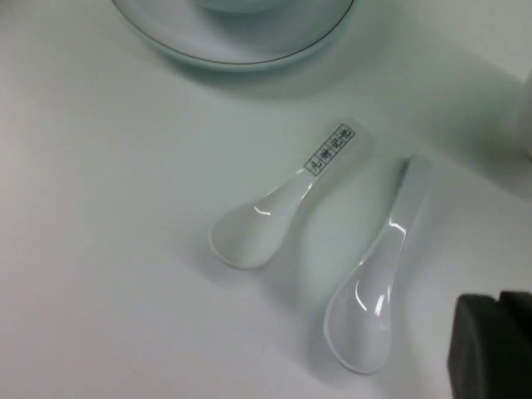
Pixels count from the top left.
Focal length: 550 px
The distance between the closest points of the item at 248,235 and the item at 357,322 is 0.03 meters.
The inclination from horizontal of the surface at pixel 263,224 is 9°.
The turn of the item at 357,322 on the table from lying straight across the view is 71°.
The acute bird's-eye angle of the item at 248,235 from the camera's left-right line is 47°.
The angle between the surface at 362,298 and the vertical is 90°.
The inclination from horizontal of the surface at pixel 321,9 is 11°.
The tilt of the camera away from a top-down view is 20°.
